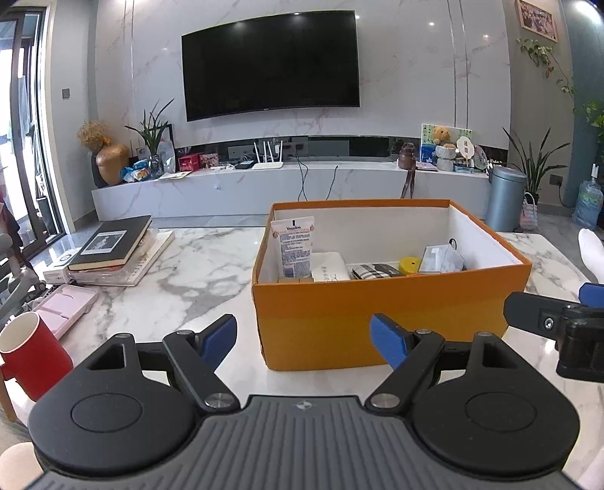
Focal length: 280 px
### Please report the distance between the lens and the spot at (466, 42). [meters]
Roughly 1.30 m from the viewpoint.

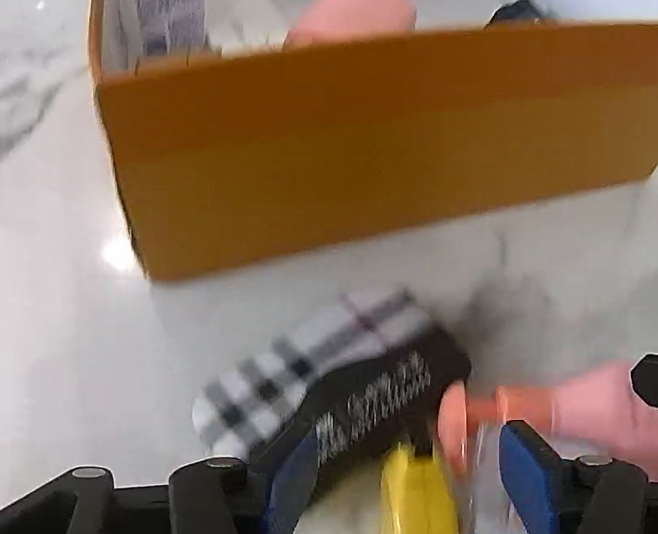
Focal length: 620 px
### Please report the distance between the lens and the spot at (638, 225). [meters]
Roughly 0.31 m from the viewpoint.

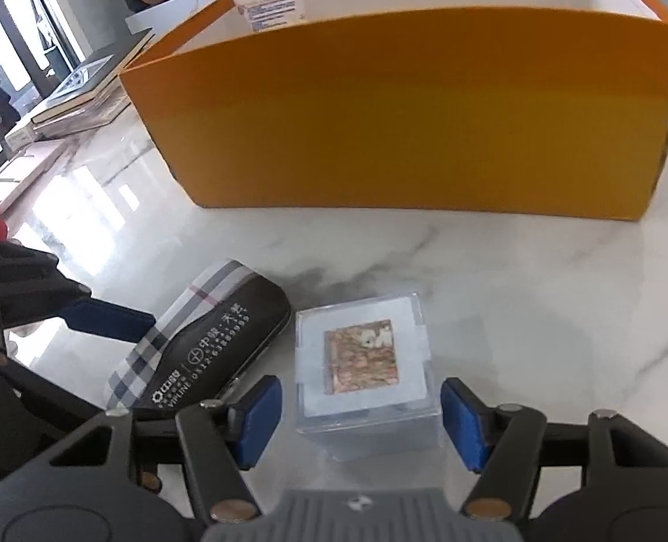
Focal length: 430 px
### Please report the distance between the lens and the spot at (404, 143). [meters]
Roughly 0.21 m from the viewpoint.

